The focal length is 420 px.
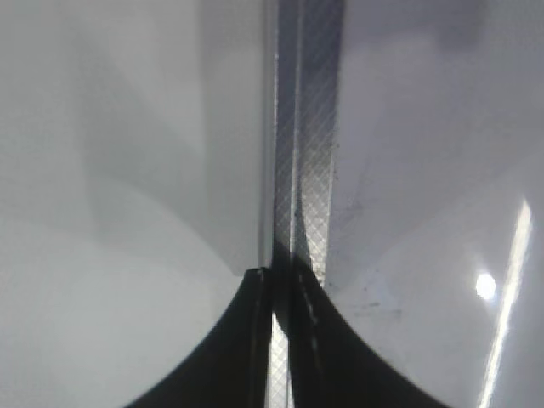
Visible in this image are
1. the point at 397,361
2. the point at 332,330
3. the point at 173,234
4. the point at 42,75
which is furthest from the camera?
the point at 397,361

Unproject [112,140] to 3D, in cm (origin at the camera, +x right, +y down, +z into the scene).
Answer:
(-4.3, -1.3, 11.4)

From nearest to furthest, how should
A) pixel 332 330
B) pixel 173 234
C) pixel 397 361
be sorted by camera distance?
pixel 332 330 < pixel 173 234 < pixel 397 361

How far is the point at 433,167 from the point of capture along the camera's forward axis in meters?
0.124

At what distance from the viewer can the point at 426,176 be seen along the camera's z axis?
0.124 m

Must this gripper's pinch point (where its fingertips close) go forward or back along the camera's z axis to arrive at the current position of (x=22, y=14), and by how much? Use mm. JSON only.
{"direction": "back", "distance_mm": 20}

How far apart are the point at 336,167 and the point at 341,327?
0.049 metres

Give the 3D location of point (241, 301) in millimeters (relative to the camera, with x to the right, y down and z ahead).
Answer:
(-7, 26, 96)

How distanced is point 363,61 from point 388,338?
3.63 inches

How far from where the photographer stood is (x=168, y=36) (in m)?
0.106

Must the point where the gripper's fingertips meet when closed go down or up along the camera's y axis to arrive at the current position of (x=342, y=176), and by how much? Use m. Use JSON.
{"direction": "up", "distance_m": 0.039}

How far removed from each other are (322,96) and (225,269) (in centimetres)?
6.3

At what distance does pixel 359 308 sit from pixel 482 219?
0.048m

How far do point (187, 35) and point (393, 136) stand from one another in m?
0.062

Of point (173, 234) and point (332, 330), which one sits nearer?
point (332, 330)

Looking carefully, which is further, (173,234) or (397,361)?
(397,361)

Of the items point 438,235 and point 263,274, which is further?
point 438,235

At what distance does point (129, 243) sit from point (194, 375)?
0.066m

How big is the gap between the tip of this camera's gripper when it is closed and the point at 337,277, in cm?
2.3

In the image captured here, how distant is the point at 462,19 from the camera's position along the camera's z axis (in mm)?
110

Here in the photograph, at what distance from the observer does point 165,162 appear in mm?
118

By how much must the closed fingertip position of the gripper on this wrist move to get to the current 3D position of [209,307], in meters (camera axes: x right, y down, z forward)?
(-0.024, 0.004, 0.020)

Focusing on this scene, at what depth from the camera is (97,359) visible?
0.140 metres

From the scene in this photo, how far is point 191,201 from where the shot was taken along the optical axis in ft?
0.407

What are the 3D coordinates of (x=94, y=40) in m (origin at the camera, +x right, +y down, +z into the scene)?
(-0.044, -0.037, 0.104)

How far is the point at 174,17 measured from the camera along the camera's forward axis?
4.13 inches

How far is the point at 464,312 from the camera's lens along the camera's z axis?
0.472 feet
